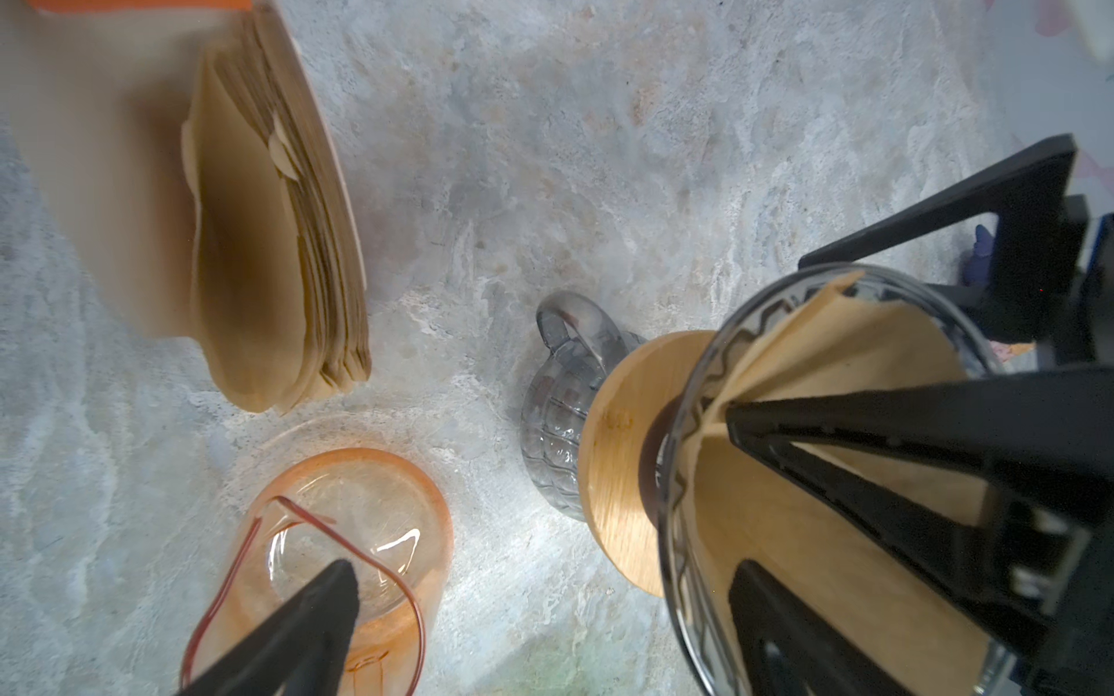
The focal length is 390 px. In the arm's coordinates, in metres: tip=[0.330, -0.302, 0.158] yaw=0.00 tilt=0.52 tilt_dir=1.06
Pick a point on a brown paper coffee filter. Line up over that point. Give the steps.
Brown paper coffee filter: at (911, 622)
Spot straight below the gripper: (477, 443)
Gap right in the image ≈ 0.103 m
Gap up in the image ≈ -0.019 m
Image right, in the arm's axes = (cos(yaw), sin(yaw)) = (cos(0.00), sin(0.00)) = (1.000, 0.000)
Image up, in the arm's axes = (-sin(yaw), cos(yaw)) = (0.000, 1.000)
Move = gap right · image right + gap up · image up = 0.103 · (1.000, 0.000) + (-0.019) · (0.000, 1.000) = (0.103, -0.019) m
New position = tip + move = (0.330, -0.302) + (0.103, -0.019) = (0.433, -0.321) m
Length of the move = √(0.103² + (-0.019)²) = 0.105 m
Lined up before the move (within 0.02 m)? 0.105 ≥ 0.02, so no
